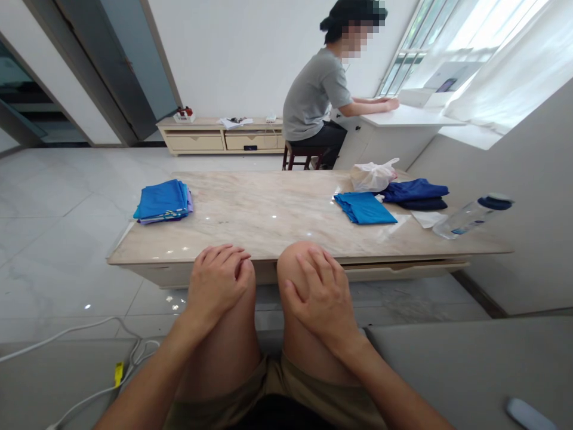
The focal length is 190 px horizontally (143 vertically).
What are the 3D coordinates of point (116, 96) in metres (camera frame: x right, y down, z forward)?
(-1.956, -1.817, 1.928)

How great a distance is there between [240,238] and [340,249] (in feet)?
1.10

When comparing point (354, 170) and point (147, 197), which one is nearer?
point (147, 197)

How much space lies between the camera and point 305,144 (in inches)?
53.28

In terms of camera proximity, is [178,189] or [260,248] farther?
[178,189]

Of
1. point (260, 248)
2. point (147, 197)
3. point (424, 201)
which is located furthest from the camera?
point (424, 201)

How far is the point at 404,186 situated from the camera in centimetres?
91.4

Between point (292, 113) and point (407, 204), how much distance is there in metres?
0.97

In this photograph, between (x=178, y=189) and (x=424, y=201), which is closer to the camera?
(x=178, y=189)

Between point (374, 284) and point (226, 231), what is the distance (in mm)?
890

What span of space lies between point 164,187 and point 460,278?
61.24 inches

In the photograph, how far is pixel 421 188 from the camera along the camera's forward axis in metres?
0.89

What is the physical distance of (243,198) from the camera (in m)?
0.82

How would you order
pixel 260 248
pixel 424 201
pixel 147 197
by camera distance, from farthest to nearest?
pixel 424 201 > pixel 147 197 > pixel 260 248

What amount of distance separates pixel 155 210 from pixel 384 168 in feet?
3.12

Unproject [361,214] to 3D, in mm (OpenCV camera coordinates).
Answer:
(288, 0, 770)

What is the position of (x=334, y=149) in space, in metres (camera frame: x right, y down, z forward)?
(0.357, -0.666, 1.485)

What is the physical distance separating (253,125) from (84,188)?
1.80m

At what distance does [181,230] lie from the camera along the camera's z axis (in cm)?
64.0

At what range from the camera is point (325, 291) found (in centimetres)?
30.5

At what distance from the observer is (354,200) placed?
2.745ft

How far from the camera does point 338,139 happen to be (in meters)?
1.40

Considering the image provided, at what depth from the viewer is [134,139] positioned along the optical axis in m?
2.33
